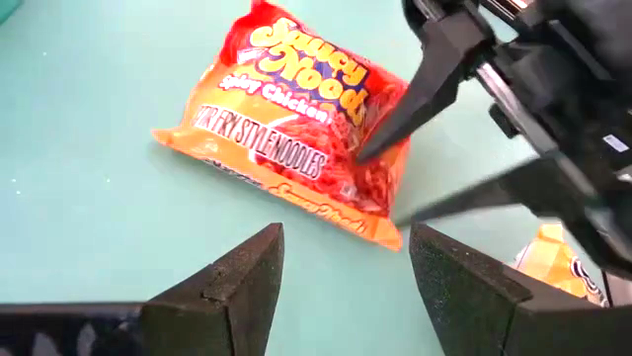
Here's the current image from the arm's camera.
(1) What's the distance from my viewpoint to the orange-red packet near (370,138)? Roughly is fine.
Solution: ~176 mm.
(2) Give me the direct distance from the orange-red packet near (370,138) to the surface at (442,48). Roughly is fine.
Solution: ~56 mm.
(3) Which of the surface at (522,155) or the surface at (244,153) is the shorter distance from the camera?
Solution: The surface at (244,153).
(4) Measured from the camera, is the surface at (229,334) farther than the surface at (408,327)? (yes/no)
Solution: No.
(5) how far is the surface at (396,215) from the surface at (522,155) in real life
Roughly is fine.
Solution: ~197 mm.
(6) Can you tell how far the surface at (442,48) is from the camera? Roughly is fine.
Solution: ~154 mm.
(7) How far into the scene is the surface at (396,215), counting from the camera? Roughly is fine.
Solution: ~217 mm.
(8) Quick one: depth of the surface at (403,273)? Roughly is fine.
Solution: ~197 mm.
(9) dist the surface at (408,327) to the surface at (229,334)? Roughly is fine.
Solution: ~150 mm.
